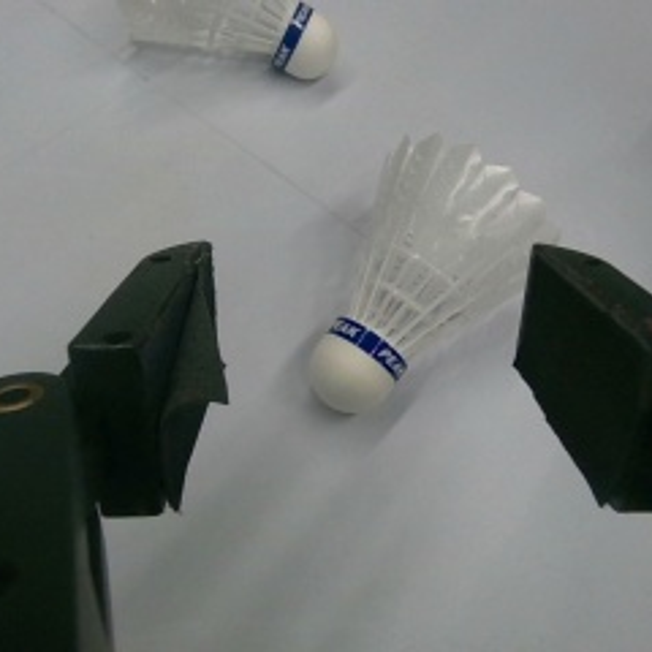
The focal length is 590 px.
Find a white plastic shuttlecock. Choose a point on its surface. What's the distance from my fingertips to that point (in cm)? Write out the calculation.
Where the fingertips would meet: at (366, 300), depth ≈ 10.8 cm
White plastic shuttlecock: at (457, 221), depth ≈ 16.7 cm
Ahead = object depth − fingertip depth = 16.7 − 10.8 = 5.9 cm
Right of the fingertips ≈ 2.9 cm
Down from the fingertips ≈ -2.5 cm
Total distance = √(ahead² + right² + down²) = √(5.9² + 2.9² + (-2.5)²) = 7.0 cm
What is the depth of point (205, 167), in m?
0.22
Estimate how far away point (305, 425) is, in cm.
18.0
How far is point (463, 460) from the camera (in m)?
0.18
